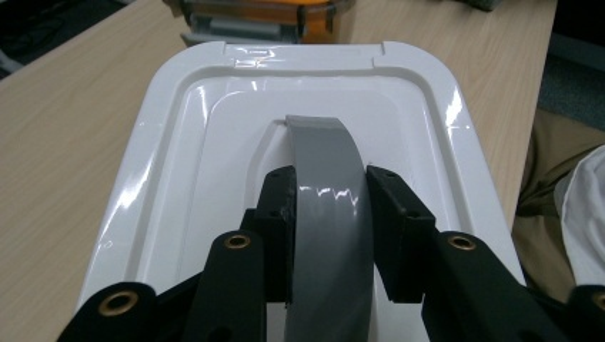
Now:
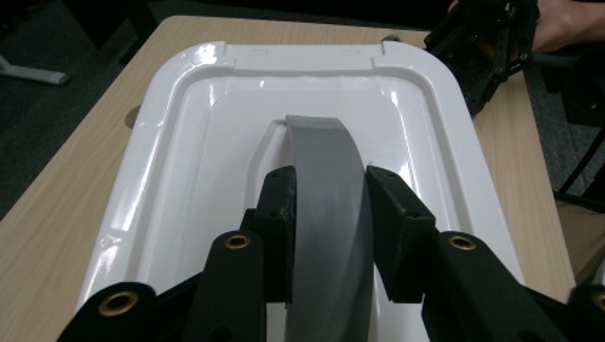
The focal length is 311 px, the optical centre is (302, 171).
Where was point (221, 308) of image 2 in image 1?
on the gripper
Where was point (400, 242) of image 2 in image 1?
on the gripper
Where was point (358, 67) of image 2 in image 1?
moved
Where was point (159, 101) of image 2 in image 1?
moved
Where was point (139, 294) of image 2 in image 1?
on the gripper
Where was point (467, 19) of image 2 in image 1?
out of view
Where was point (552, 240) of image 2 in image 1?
[528, 86]
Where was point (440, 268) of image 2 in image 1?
on the gripper
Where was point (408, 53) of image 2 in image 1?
moved
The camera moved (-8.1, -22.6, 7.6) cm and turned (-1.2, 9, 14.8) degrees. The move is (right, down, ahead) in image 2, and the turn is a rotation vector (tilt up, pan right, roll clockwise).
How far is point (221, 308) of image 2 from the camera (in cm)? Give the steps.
Same point in image 1: it moves with the camera, so can't triangulate
Estimated depth ≈ 5.0 cm
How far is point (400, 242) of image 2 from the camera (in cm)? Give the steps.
Same point in image 1: it moves with the camera, so can't triangulate
Estimated depth ≈ 7.3 cm
